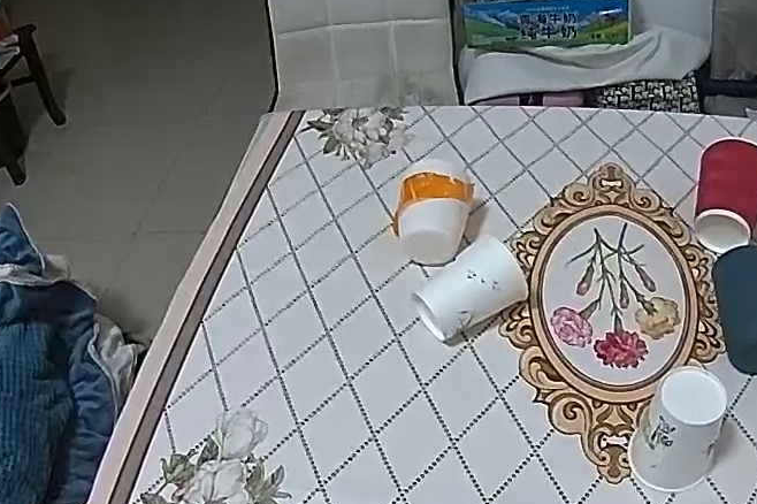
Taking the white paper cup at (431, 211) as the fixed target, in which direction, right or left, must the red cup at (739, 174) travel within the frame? left
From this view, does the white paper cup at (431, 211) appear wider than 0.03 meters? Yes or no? Yes.
